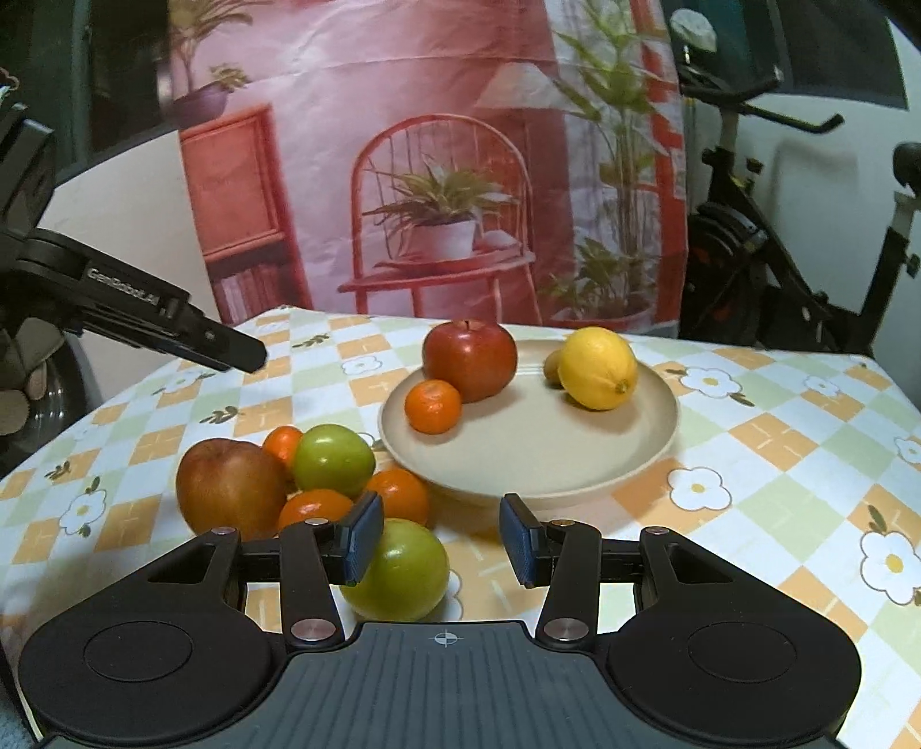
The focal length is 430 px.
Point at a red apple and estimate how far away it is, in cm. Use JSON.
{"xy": [471, 355], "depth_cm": 29.3}
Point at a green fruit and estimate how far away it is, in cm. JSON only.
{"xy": [331, 456], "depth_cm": 23.1}
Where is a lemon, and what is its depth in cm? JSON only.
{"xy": [596, 370], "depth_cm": 26.4}
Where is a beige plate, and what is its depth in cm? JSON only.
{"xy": [525, 441], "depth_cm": 27.6}
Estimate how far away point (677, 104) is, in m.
0.844
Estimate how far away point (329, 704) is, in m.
0.042
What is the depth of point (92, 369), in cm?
105.0
